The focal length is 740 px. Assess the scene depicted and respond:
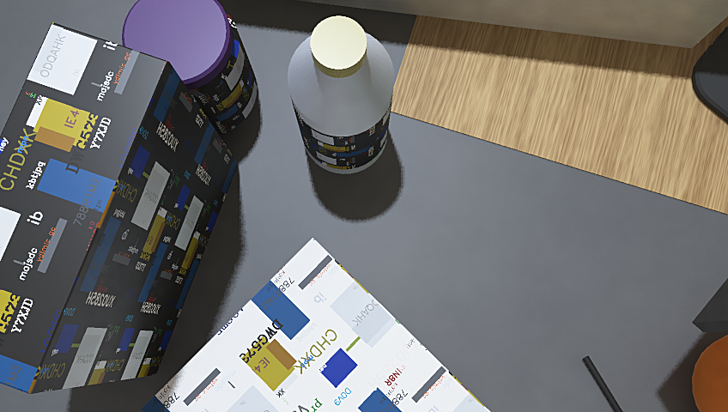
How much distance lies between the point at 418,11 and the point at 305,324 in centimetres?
25.4

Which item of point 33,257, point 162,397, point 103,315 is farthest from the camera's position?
point 162,397

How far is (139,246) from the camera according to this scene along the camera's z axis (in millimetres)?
399

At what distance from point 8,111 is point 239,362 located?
0.872ft

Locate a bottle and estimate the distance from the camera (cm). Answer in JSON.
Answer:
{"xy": [342, 95], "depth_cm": 41.7}

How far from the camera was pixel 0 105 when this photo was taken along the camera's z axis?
0.561m

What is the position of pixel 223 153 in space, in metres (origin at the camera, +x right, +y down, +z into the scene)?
(-0.096, -0.036, 0.502)

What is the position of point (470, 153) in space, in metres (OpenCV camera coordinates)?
(0.081, -0.040, 0.556)

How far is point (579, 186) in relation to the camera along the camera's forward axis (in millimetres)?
552

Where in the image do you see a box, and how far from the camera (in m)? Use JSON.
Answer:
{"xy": [100, 213], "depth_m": 0.338}

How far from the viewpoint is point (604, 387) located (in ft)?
1.708

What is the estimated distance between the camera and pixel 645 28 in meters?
0.549

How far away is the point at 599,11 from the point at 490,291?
217mm

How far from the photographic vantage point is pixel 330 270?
0.507 meters

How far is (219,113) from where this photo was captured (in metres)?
0.512

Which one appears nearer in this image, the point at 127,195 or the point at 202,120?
the point at 127,195

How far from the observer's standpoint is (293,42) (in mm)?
572

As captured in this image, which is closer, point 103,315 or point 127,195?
point 127,195

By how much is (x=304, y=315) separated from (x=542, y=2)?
279 millimetres
